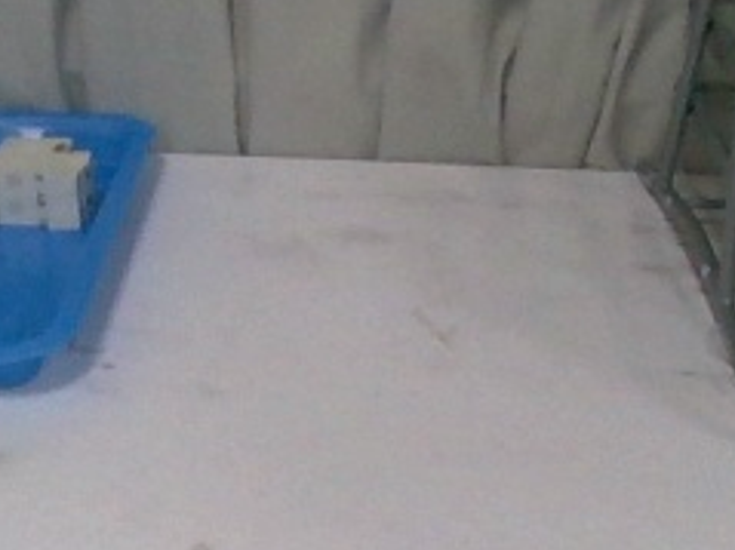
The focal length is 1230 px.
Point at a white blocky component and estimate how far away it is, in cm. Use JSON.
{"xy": [29, 179], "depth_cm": 73.3}
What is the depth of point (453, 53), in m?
0.79
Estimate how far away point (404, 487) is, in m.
0.54
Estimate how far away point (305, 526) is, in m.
0.51
